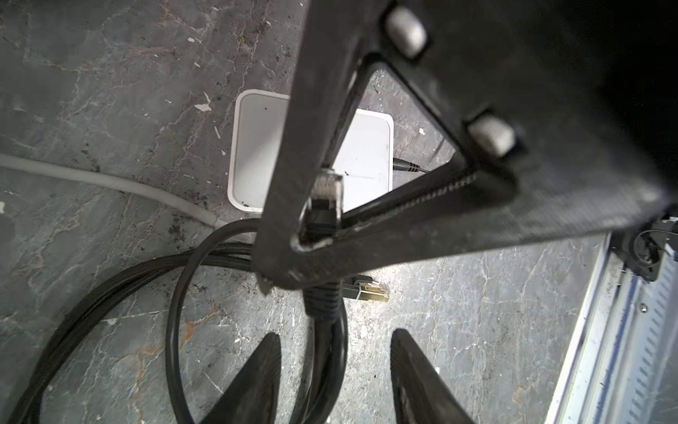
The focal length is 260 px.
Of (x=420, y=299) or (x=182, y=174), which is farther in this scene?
(x=420, y=299)

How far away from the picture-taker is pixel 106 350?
5.63 inches

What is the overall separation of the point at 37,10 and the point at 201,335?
0.197m

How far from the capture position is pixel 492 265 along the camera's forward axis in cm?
23.4

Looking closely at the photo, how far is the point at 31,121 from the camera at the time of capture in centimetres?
13.6

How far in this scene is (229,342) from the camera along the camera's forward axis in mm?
162

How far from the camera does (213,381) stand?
0.159 meters

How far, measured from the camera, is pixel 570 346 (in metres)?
0.259

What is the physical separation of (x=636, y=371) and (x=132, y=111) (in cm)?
50.6

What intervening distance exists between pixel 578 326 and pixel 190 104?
38.9 cm

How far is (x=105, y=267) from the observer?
0.144 m

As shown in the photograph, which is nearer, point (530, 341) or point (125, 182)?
point (125, 182)

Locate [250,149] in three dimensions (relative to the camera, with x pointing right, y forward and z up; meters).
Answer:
(-0.052, 0.150, 0.035)

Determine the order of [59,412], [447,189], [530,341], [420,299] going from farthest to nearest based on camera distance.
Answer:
[530,341]
[420,299]
[59,412]
[447,189]

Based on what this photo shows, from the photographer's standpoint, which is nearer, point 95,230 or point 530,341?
point 95,230

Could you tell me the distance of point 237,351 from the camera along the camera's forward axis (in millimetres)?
164

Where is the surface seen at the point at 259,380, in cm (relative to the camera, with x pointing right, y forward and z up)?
(-2.2, 7.2, -4.3)

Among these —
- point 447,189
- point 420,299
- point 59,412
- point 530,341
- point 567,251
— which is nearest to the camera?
point 447,189

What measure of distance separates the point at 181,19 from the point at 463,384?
326 millimetres

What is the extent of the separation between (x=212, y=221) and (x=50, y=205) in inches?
3.19

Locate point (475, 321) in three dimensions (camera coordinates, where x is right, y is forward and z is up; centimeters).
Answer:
(11.6, 22.4, -8.7)

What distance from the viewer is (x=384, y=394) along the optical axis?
7.61 inches

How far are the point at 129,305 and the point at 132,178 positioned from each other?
0.225 ft
